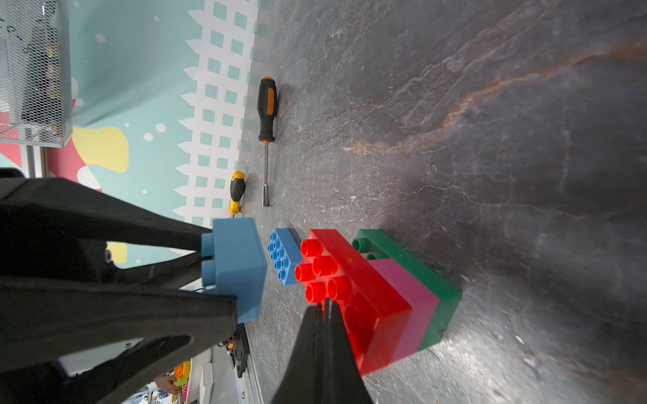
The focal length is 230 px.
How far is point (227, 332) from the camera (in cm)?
9.1
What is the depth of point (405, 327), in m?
0.097
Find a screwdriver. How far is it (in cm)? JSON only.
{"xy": [268, 105], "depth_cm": 35.9}
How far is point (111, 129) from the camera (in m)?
0.538
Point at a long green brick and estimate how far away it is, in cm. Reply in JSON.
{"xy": [371, 241], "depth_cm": 14.2}
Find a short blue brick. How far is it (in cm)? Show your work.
Pixel: (237, 268)
Opposite edges: (201, 271), (266, 270)
Span in pixels = √((266 - 201)² + (271 - 270)²) = 65 px
Actual span ≈ 2.5 cm
Distance = focal length · actual span / span in pixels = 230 · 2.5 / 65 = 8.8 cm
